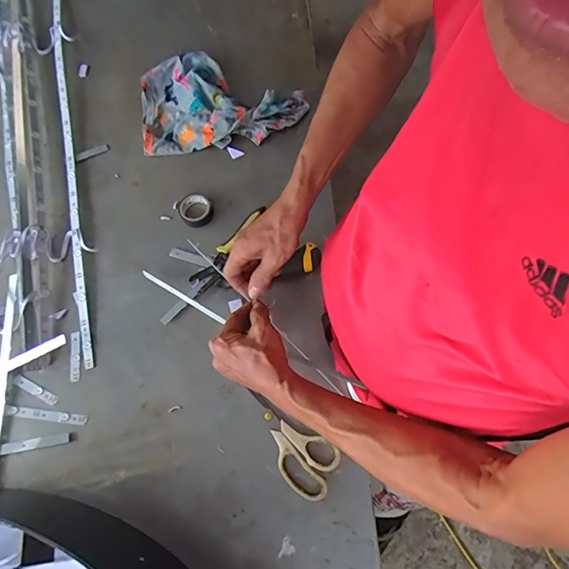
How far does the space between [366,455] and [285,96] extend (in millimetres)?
613

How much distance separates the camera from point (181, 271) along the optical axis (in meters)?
0.691

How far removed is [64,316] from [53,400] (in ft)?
0.414

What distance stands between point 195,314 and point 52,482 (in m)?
0.294

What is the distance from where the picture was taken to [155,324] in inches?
26.12

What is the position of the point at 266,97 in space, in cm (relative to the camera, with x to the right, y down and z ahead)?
(-3.1, -32.4, 75.7)

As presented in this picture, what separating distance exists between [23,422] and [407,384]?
539 mm

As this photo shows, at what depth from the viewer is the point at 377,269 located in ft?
1.281

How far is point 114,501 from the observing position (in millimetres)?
574

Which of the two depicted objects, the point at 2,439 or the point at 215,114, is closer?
the point at 2,439

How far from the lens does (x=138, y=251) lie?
70.7 centimetres

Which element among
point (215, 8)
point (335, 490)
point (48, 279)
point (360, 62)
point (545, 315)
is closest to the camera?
point (545, 315)

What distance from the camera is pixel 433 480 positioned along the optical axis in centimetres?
37.6

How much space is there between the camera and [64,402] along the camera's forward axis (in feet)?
2.043

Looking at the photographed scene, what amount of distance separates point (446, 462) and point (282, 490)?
0.853 feet

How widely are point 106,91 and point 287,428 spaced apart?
2.423ft

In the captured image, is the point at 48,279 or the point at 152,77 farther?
the point at 152,77

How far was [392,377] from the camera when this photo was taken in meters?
0.412

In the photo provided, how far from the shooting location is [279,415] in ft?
1.942

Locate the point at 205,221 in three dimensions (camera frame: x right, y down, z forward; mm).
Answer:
(-130, -104, 717)

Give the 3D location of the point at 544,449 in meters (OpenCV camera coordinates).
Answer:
(0.174, 0.111, 0.292)

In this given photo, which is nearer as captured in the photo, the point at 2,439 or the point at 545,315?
the point at 545,315

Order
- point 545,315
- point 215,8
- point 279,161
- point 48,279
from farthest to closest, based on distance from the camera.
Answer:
point 215,8
point 279,161
point 48,279
point 545,315
